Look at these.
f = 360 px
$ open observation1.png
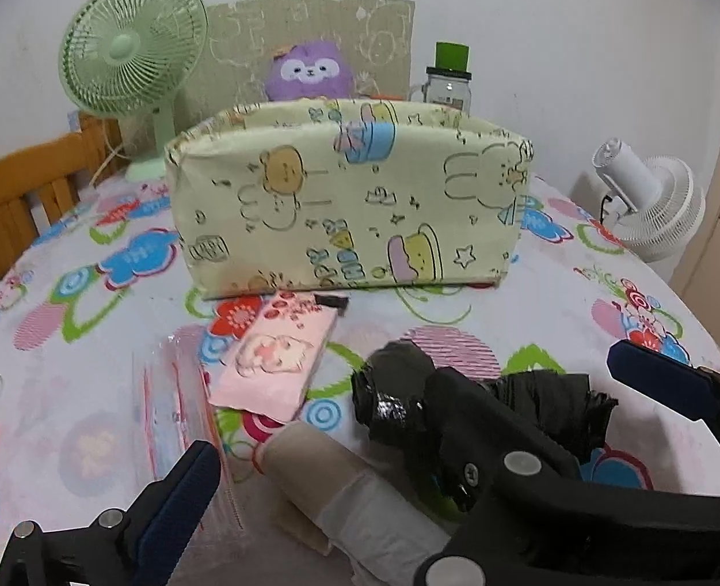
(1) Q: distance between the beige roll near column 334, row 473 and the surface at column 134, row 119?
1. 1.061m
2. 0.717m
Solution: 2
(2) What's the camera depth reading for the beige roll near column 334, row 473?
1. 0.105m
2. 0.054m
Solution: 1
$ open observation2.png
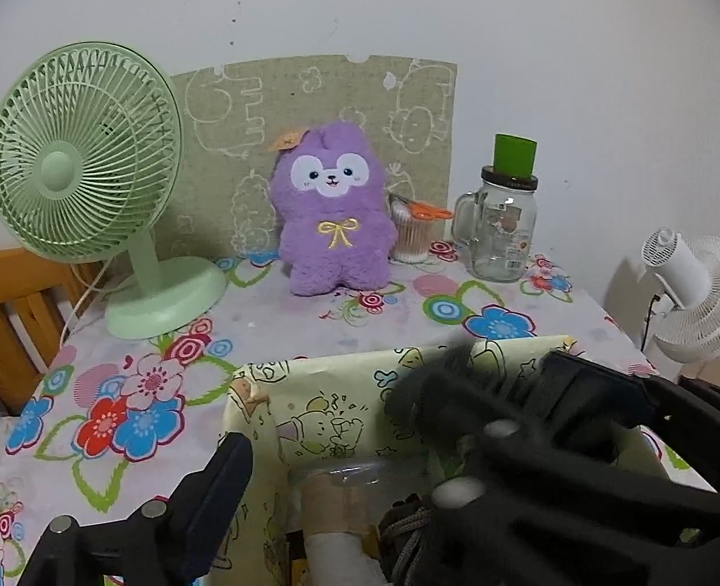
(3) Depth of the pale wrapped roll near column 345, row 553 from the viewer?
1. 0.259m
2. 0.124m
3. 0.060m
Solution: 2
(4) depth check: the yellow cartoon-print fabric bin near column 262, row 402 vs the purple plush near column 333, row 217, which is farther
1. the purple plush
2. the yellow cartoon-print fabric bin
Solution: 1
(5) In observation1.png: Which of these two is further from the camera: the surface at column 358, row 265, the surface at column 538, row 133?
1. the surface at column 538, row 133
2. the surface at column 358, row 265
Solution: 1
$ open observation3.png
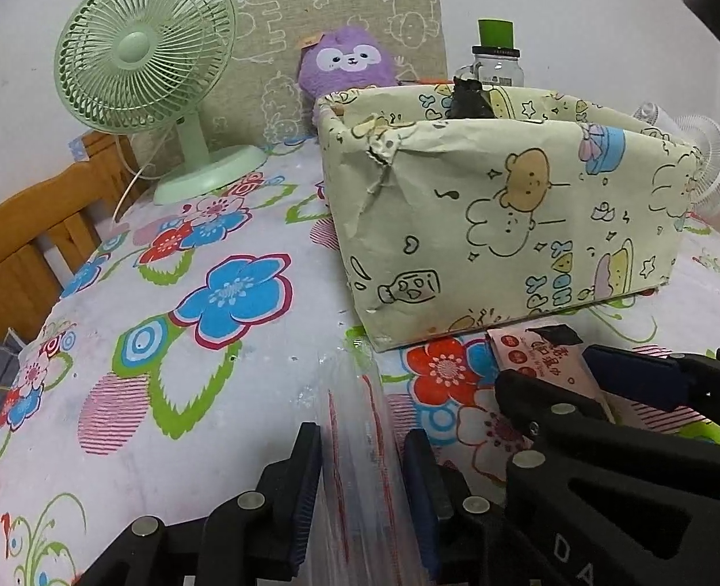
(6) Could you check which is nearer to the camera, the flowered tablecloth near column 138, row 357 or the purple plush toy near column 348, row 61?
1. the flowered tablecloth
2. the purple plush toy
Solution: 1
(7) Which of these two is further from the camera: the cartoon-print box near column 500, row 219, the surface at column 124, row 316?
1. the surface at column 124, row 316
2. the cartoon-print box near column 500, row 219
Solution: 1
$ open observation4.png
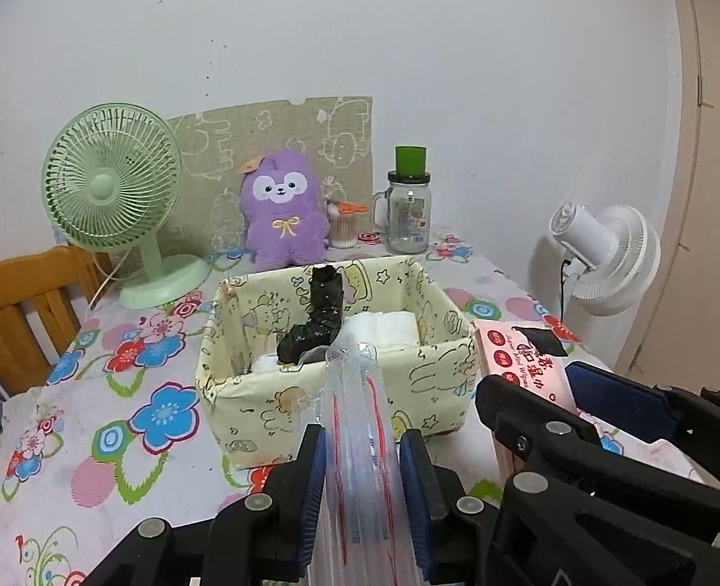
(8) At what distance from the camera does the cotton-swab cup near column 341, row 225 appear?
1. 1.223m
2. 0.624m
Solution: 2
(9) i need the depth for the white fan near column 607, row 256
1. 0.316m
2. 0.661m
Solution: 2
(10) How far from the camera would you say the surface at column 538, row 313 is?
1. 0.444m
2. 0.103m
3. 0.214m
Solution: 1
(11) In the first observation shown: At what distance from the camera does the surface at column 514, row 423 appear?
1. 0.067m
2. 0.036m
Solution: 1
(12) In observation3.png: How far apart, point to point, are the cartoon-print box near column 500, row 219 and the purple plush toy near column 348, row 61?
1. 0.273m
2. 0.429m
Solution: 2
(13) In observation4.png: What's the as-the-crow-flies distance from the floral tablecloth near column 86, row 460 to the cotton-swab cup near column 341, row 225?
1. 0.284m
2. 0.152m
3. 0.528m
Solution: 3
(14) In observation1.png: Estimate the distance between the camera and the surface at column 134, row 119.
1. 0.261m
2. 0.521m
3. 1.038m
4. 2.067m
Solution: 2
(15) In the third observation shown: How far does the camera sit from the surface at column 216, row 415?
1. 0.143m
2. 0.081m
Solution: 1
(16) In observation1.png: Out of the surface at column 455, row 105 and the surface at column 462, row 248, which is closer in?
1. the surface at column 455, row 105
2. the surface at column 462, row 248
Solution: 2
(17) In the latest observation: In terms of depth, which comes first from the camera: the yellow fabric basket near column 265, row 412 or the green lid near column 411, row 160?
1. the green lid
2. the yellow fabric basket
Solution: 2
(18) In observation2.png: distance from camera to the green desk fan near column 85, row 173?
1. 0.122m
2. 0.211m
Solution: 2
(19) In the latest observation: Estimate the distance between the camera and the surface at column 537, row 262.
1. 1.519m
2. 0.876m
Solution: 2
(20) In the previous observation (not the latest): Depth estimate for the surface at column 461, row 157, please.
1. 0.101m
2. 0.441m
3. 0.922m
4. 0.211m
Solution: 1
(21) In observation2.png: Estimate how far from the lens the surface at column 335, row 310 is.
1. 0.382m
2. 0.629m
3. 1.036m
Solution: 1
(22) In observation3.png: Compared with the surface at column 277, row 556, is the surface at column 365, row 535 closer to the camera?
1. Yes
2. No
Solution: 2
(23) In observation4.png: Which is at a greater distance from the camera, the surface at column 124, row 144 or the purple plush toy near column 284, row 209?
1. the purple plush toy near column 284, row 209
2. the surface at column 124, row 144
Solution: 1
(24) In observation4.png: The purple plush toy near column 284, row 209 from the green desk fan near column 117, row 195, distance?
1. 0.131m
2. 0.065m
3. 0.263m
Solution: 3
